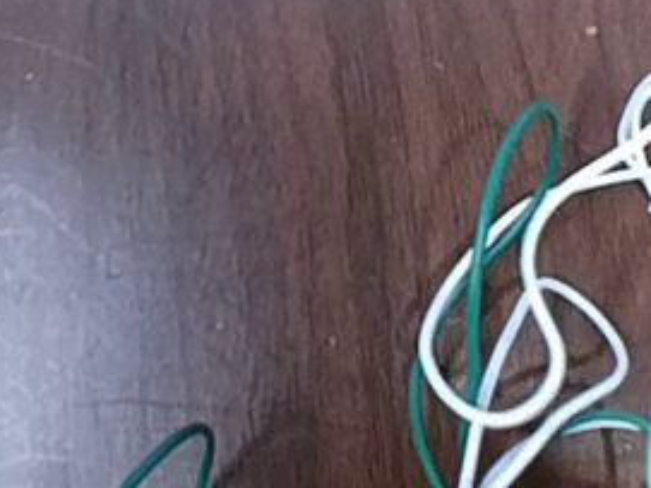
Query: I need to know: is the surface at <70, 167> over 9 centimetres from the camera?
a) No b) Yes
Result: b
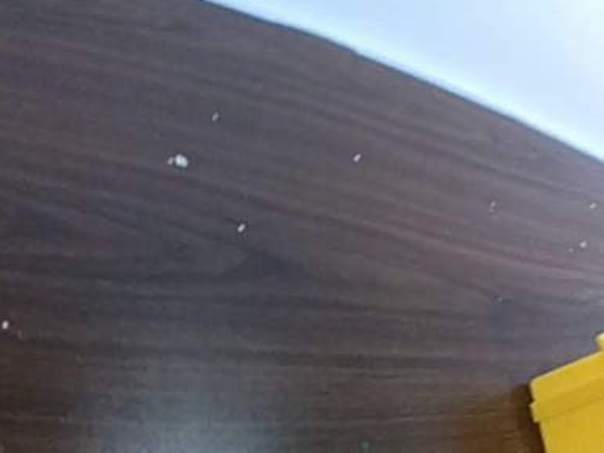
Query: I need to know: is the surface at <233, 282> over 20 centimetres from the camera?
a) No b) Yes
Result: b
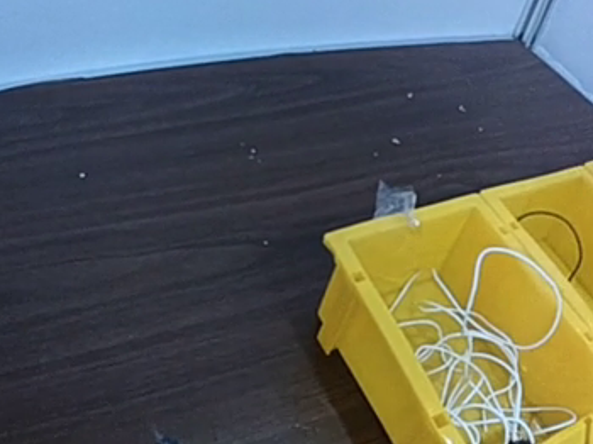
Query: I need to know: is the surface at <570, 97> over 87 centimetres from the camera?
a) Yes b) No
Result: b
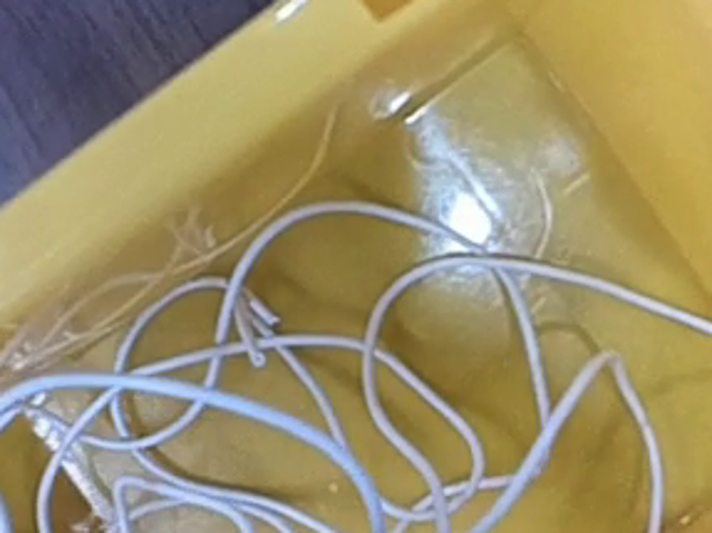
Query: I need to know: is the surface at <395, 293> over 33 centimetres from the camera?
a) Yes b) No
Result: b
